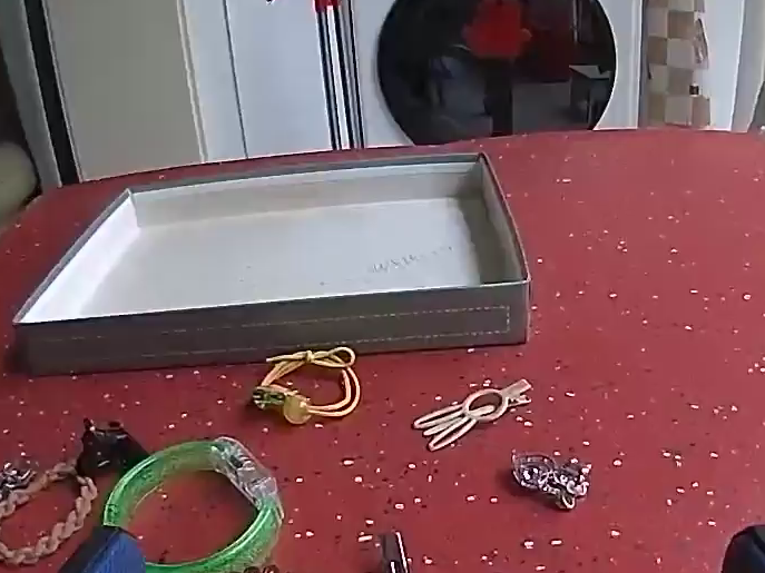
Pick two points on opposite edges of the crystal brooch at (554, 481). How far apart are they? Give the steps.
True size ≈ 3.3 cm
Endpoints: (510, 474), (590, 487)
Apparent size = √((590 − 510)² + (487 − 474)²) = 81 px
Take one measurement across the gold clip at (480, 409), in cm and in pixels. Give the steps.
True size ≈ 5.4 cm
Endpoints: (424, 436), (531, 385)
Apparent size = √((531 − 424)² + (436 − 385)²) = 119 px
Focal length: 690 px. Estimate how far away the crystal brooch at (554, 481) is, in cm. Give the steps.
Depth = focal length × true size / apparent size = 690 × 3.3 / 81 = 28.1 cm
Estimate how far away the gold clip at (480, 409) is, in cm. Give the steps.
Depth = focal length × true size / apparent size = 690 × 5.4 / 119 = 31.3 cm
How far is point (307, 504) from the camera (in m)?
0.27
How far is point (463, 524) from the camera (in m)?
0.26
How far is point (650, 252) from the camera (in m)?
0.44
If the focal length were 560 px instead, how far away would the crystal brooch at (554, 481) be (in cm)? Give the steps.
Depth = focal length × true size / apparent size = 560 × 3.3 / 81 = 22.8 cm
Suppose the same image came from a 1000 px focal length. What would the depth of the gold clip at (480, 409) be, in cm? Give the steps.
Depth = focal length × true size / apparent size = 1000 × 5.4 / 119 = 45.4 cm
